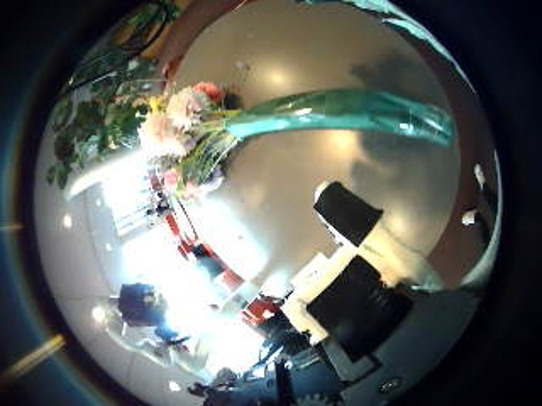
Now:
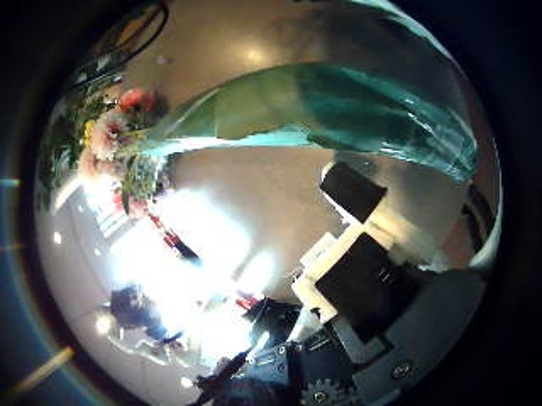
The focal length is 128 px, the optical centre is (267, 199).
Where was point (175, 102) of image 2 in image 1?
[251, 100]
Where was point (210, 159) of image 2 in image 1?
[285, 144]
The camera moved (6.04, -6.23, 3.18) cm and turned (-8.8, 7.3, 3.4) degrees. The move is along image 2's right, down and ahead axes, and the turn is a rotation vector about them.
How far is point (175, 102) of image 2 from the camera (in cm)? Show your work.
Same point in image 1: (251, 100)
Lens distortion: too large to triangulate
Depth by eye: about 10.6 cm
